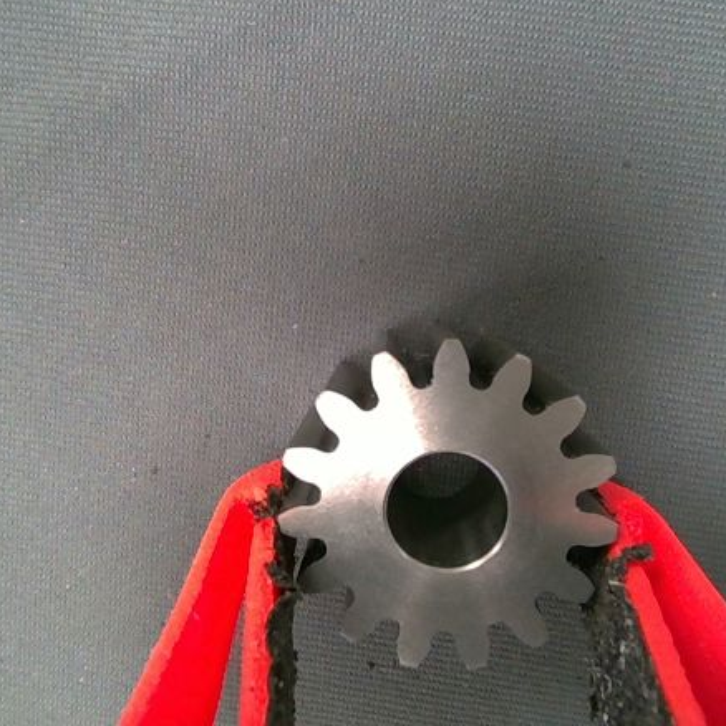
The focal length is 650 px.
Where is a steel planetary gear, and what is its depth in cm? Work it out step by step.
Pixel: (456, 564)
Endpoints: (444, 630), (452, 340)
Size in the image = √((452 - 444)² + (630 - 340)²) = 290 px
Physical size ≈ 3.6 cm
Distance from the camera = focal length × physical size / size in the image = 650 × 3.6 / 290 = 8.1 cm
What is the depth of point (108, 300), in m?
0.100
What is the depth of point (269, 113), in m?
0.096
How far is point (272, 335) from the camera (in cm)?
10.0
